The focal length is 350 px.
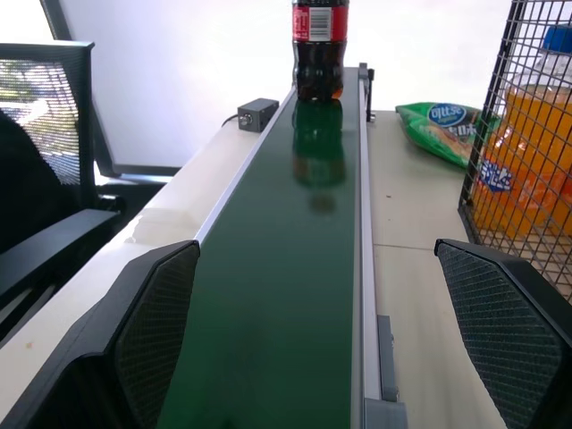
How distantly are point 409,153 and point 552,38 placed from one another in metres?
0.226

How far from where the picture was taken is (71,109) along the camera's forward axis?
24.93 inches

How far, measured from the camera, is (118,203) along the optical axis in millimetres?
662

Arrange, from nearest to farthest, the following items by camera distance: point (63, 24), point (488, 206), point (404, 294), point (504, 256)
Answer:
point (504, 256), point (404, 294), point (488, 206), point (63, 24)

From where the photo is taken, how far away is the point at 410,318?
233mm

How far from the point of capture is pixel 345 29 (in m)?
0.368

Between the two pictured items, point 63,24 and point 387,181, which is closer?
point 387,181

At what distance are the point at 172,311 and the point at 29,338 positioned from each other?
0.216 metres

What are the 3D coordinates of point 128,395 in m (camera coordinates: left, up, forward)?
(0.027, -0.031, 0.060)

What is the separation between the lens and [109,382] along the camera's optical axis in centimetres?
5.8

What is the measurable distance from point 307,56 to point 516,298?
14.39 inches

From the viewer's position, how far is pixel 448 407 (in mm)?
184

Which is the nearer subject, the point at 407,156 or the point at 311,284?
the point at 311,284

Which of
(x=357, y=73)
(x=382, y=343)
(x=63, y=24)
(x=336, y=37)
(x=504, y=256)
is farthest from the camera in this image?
(x=63, y=24)

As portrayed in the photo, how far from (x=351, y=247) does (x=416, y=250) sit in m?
0.136

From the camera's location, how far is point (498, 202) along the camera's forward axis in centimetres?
25.9

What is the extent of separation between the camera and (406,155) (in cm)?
45.4

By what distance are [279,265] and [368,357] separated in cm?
6.2

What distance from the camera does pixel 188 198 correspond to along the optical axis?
1.236 feet

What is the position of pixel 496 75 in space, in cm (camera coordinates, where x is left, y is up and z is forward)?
(-17.1, 11.4, 28.1)

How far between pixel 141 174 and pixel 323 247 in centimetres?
92.4

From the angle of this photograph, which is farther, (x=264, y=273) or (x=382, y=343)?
(x=264, y=273)

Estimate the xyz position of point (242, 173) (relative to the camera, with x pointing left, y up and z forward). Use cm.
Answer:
(3.1, 3.2, 26.3)
